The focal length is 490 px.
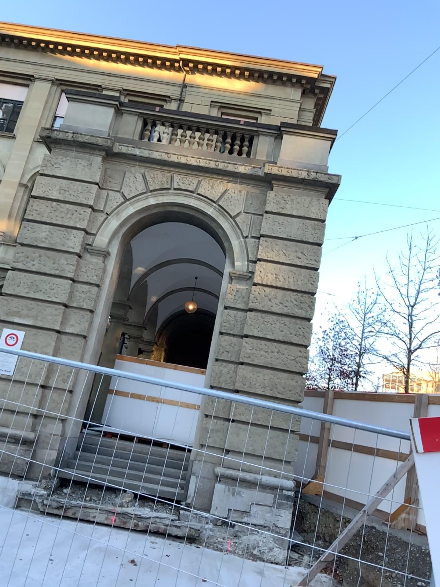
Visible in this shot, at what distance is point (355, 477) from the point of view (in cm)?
237

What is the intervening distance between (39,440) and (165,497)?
89 centimetres

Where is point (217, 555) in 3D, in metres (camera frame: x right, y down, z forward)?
(-0.01, 1.32, 2.41)

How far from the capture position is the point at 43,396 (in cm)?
302

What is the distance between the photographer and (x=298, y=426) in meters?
2.51

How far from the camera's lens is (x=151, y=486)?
2.64 m

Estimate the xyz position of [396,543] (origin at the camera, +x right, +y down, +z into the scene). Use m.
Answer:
(0.82, 1.18, 2.25)

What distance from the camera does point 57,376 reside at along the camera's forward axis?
9.96ft

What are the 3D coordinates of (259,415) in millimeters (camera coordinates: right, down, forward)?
(210, 675, 2580)

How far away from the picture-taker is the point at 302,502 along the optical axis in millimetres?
2428

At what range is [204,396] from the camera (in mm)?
2707

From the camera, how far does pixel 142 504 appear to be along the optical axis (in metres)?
2.63

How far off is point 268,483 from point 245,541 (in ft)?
1.00

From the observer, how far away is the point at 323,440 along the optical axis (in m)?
2.47
